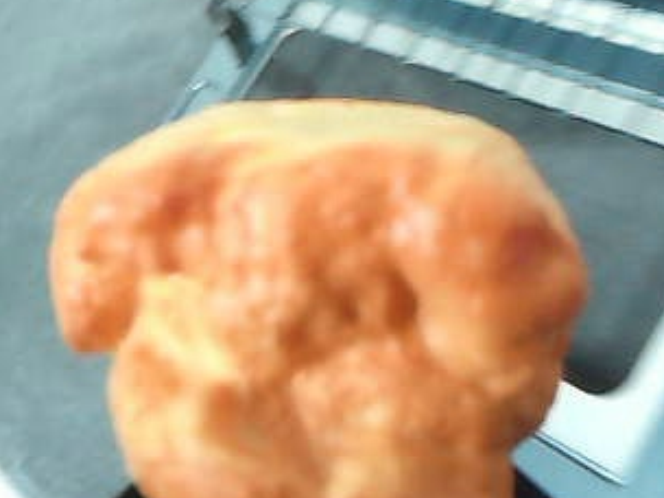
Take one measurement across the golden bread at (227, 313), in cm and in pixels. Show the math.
Physical size ~ 4.6 cm
Endpoints: (51, 260), (547, 409)
Size in pixels = sqrt((547 - 51)**2 + (409 - 260)**2) = 518 px
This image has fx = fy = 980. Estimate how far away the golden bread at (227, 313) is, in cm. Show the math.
Distance = focal length * physical size / size in pixels = 980 * 4.6 / 518 = 8.7 cm
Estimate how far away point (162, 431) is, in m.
0.079
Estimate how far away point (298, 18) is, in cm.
51.3
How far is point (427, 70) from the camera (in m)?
0.458
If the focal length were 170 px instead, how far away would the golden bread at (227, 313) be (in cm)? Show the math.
Distance = focal length * physical size / size in pixels = 170 * 4.6 / 518 = 1.5 cm
